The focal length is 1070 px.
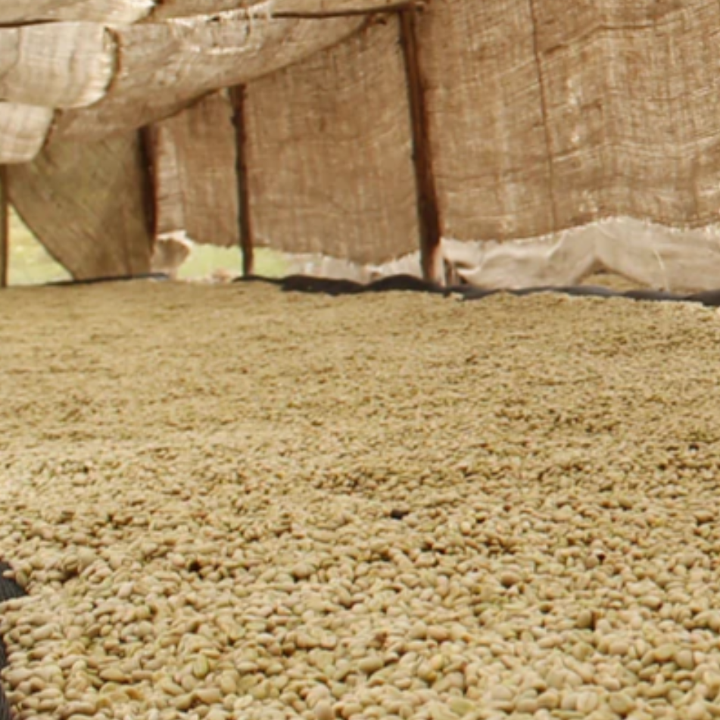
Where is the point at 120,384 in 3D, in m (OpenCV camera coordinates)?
(-0.76, 0.08, 3.45)

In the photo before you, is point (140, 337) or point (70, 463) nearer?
point (70, 463)

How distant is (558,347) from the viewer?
10.7 ft

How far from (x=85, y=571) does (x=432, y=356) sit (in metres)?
1.69

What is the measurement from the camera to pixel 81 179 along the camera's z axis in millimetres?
9080

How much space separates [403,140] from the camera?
5.91 meters

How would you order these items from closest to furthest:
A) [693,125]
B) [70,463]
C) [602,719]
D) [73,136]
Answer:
[602,719] → [70,463] → [693,125] → [73,136]

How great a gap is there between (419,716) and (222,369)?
2.37m

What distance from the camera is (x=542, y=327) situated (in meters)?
3.58

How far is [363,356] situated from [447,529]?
166 cm

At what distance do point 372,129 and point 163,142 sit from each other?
10.8ft

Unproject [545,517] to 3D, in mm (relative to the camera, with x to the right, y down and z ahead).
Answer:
(328, 278, 1881)

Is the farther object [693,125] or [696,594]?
[693,125]

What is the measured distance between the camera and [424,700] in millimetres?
1326

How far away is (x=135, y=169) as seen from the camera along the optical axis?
9.18 meters

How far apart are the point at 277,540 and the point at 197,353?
2.11 m

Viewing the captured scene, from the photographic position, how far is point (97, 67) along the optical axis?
17.7ft

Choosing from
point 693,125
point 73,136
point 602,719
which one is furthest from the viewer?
point 73,136

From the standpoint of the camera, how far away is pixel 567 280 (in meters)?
4.94

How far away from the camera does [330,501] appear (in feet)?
6.77

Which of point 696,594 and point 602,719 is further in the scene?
point 696,594

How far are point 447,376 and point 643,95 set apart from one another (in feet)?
5.85

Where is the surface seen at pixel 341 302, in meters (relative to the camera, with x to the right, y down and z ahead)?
(-0.08, -0.26, 4.89)
